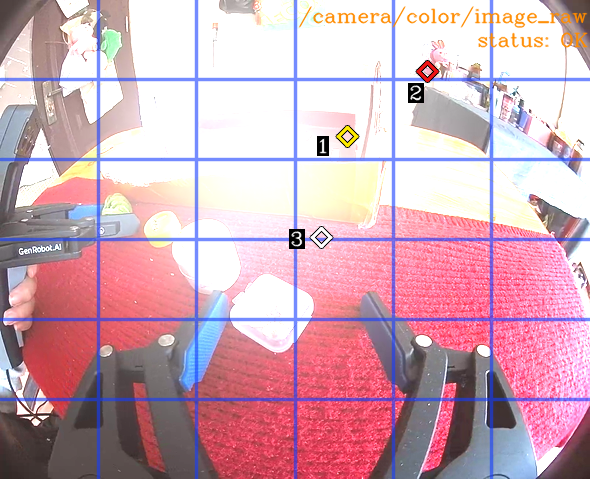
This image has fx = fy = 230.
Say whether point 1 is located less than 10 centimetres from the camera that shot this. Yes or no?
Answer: No
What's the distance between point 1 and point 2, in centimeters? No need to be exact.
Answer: About 111 centimetres apart.
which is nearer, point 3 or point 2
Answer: That's point 3.
